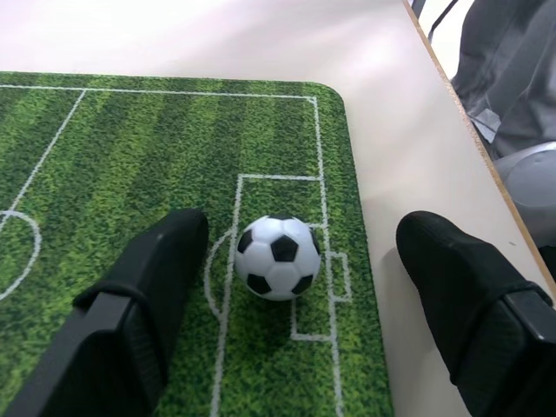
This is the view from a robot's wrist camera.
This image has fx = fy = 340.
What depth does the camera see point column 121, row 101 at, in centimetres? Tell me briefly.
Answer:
In this image, the depth of point column 121, row 101 is roughly 15.2 cm.
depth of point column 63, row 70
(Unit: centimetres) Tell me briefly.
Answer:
Seen from the camera, point column 63, row 70 lies at a depth of 17.0 cm.
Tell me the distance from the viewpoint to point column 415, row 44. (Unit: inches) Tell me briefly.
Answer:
Point column 415, row 44 has a depth from the camera of 8.4 in.
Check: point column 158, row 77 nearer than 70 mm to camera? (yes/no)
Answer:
No.
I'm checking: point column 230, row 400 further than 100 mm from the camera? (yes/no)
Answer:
No.
